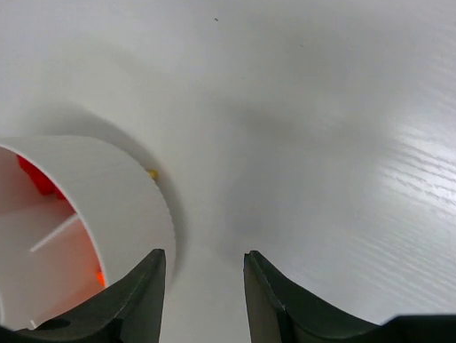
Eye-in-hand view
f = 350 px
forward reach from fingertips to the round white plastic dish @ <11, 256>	12 mm
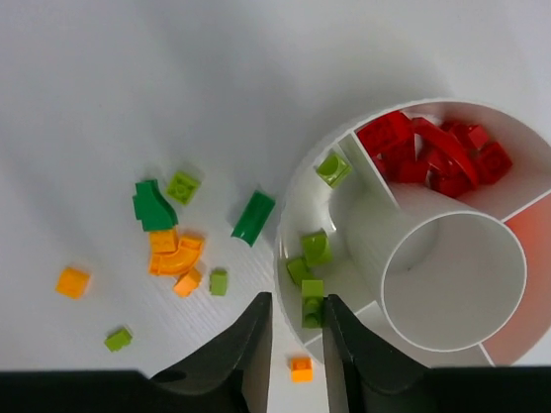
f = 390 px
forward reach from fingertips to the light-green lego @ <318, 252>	71 mm
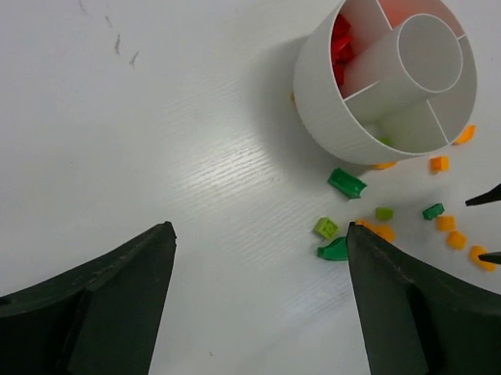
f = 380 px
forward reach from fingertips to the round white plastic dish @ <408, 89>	156 mm
